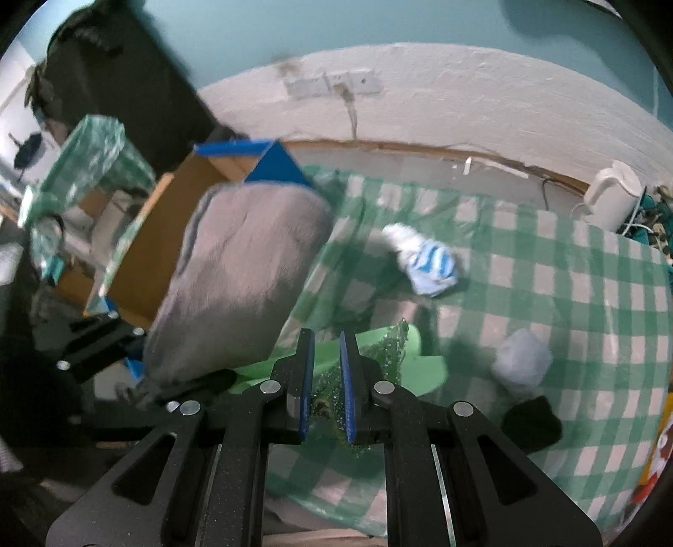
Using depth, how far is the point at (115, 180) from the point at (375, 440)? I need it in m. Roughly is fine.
Approx. 1.12 m
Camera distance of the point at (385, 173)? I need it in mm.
Approx. 823 mm
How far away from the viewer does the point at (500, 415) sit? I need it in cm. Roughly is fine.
Approx. 19 cm
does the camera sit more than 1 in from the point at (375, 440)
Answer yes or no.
Yes
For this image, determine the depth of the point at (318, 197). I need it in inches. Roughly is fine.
Approx. 8 in
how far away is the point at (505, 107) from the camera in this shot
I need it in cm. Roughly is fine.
Approx. 49 cm
